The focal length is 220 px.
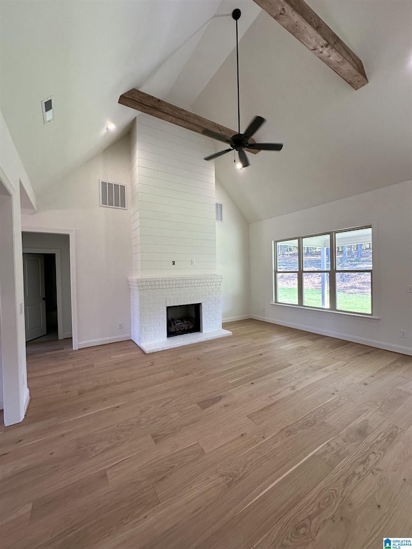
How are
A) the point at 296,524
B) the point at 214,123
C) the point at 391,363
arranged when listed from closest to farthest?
the point at 296,524
the point at 391,363
the point at 214,123

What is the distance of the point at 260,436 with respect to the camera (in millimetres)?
1948

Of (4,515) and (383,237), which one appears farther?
(383,237)

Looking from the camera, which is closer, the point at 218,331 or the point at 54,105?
the point at 54,105

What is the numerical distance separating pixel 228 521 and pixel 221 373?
1829 millimetres

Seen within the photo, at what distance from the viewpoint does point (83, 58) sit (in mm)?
1818

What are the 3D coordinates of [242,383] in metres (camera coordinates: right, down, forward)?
(0.47, 1.41, 2.82)

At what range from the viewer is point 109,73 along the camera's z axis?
2289 mm

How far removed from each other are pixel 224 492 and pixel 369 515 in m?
0.86

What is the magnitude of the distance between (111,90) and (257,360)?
166 inches

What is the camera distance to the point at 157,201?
4.52 meters

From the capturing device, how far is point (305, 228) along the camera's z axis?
5.18 meters

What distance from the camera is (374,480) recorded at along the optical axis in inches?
60.1

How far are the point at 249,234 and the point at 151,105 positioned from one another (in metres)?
4.05

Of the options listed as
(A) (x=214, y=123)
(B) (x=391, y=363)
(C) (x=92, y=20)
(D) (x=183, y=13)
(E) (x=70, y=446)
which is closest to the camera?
(C) (x=92, y=20)

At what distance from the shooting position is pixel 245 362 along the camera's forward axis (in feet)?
11.5

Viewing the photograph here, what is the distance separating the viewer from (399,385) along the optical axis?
2732mm

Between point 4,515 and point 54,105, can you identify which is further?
point 54,105

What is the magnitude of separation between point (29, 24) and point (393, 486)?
365 cm

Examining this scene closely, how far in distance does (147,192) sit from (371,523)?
4889 mm

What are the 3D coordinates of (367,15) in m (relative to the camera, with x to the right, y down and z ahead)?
(1.83, -2.94, 2.49)

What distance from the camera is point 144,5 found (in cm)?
185

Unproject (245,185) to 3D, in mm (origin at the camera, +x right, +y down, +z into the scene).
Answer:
(1021, -2292, 5676)
